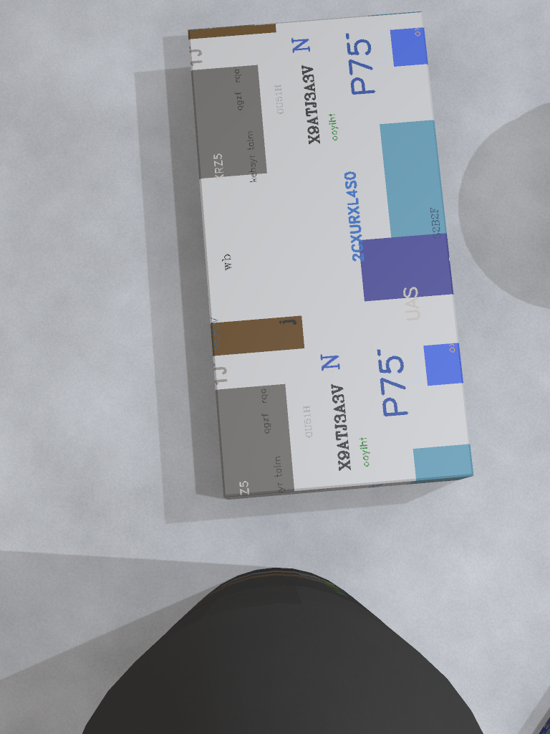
In this image, the depth of the box at pixel x=326, y=257 is roughly 0.43 meters.
Looking at the spot at pixel x=367, y=468 and the spot at pixel x=538, y=46, the one further back is the spot at pixel x=538, y=46.
Taking depth into account, the box at pixel x=326, y=257 and the spot at pixel x=430, y=60 are 0.12 meters apart.
